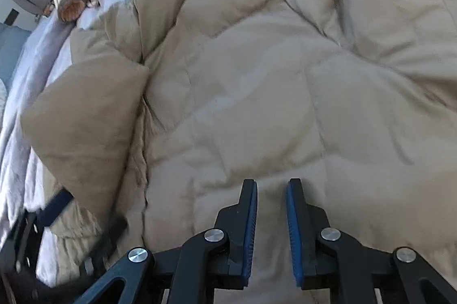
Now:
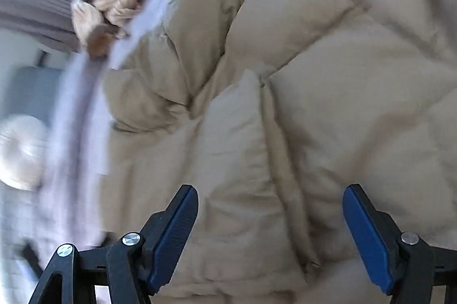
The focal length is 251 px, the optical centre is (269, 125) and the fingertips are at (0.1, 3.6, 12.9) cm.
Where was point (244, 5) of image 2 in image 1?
out of view
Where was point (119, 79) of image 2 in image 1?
[86, 37]
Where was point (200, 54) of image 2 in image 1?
[156, 23]
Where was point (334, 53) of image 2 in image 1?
[251, 28]
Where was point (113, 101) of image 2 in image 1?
[76, 54]
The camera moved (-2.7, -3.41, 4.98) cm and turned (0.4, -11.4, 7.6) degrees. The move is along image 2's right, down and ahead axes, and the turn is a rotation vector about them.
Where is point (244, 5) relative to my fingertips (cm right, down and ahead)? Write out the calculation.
Same point in image 1: out of view, so can't triangulate
Depth by eye ~ 17.9 cm
Right of the camera ~ -2.0 cm
Down from the camera ~ -9.5 cm
From the fingertips = (right, down, depth) - fingertips = (-2.0, -9.5, 17.9) - (0.1, 3.6, 12.9) = (-2.1, -13.1, 5.0) cm
If I closed now, would that point be between the fingertips? no
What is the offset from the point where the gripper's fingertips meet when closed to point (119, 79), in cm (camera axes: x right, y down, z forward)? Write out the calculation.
Same point in image 1: (86, 37)
Lens distortion: too large to triangulate
Depth by eye ~ 25.9 cm
Right of the camera ~ -18.1 cm
Down from the camera ~ -5.6 cm
From the fingertips = (right, down, depth) - fingertips = (-18.1, -5.6, 25.9) - (0.1, 3.6, 12.9) = (-18.2, -9.2, 13.0) cm
If I closed now, would that point be between the fingertips? no
